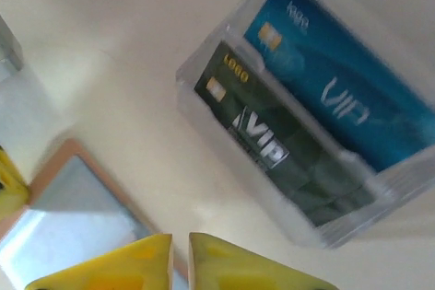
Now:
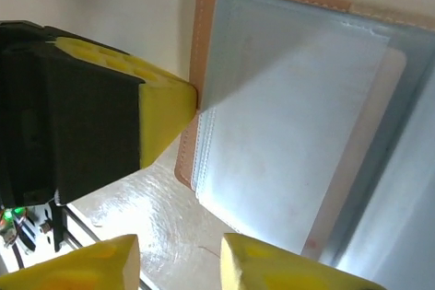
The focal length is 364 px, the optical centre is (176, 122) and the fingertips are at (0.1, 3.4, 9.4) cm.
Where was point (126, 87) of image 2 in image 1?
out of view
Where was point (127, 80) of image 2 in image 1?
out of view
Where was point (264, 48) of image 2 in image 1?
[81, 203]
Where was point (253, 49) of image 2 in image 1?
[76, 198]
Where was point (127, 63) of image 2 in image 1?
out of view
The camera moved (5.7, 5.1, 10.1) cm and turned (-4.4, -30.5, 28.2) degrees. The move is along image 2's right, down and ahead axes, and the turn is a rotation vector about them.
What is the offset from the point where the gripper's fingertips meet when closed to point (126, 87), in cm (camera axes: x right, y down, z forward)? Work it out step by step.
Match in image 1: out of view, so can't triangulate
Depth by eye ≈ 12.6 cm
Right of the camera = (x - centre x) × depth / focal length = (126 - 176) × 12.6 / 364 = -1.7 cm
Down from the camera = (y - centre y) × depth / focal length = (87 - 122) × 12.6 / 364 = -1.2 cm
Offset = (right, down, depth) - fingertips = (-1.7, -1.2, 12.6) - (0.1, 3.4, 9.4) = (-1.8, -4.6, 3.2) cm
Between the fingers? no
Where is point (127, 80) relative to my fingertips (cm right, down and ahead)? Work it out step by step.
Match in image 1: out of view, so can't triangulate
Depth by eye ≈ 12.6 cm
Right of the camera = (x - centre x) × depth / focal length = (127 - 176) × 12.6 / 364 = -1.7 cm
Down from the camera = (y - centre y) × depth / focal length = (80 - 122) × 12.6 / 364 = -1.5 cm
Offset = (right, down, depth) - fingertips = (-1.7, -1.5, 12.6) - (0.1, 3.4, 9.4) = (-1.8, -4.9, 3.2) cm
Between the fingers? no
